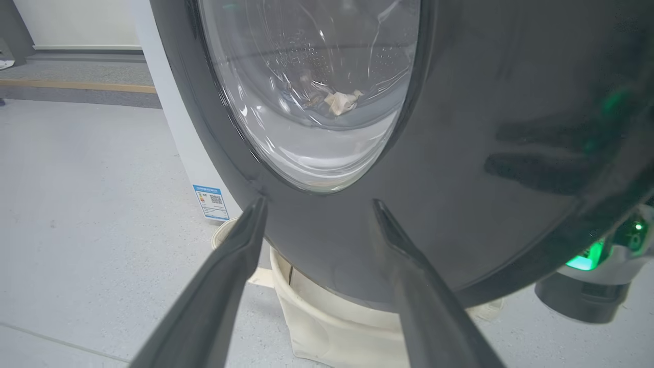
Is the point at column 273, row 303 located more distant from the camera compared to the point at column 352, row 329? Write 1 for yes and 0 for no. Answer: 1
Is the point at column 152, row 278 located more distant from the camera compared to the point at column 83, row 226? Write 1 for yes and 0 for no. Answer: 0
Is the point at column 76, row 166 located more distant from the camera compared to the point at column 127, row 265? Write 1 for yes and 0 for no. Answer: 1
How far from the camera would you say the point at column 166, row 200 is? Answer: about 75.9 centimetres
